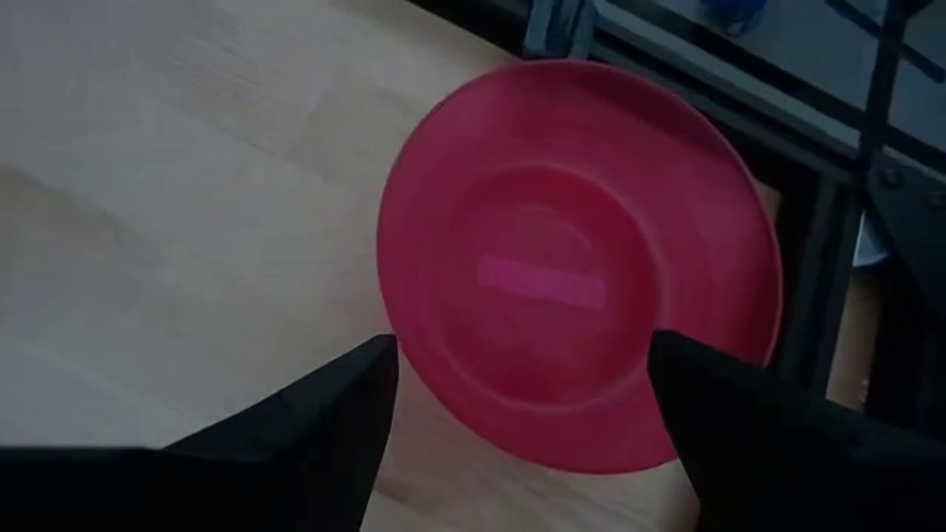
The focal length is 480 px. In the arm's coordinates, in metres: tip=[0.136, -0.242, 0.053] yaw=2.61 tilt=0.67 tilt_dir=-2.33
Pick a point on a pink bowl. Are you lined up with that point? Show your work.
Pink bowl: pixel (581, 259)
Spot straight below the gripper: (481, 371)
Offset right in the image ≈ 0.036 m
Offset up in the image ≈ 0.040 m
Image right, in the arm's axes = (cos(yaw), sin(yaw)) = (cos(2.61), sin(2.61)) = (-0.862, 0.507)
Image up, in the arm's axes = (-sin(yaw), cos(yaw)) = (-0.507, -0.862)
Move = offset right * image right + offset up * image up = 0.036 * (-0.862, 0.507) + 0.040 * (-0.507, -0.862) = (-0.051, -0.016) m
New position = tip + move = (0.136, -0.242) + (-0.051, -0.016) = (0.085, -0.258) m
Distance to move = sqrt((-0.051)^2 + (-0.016)^2) = 0.053 m
Lined up (within 0.02 m)? 0.053 >= 0.02, so no
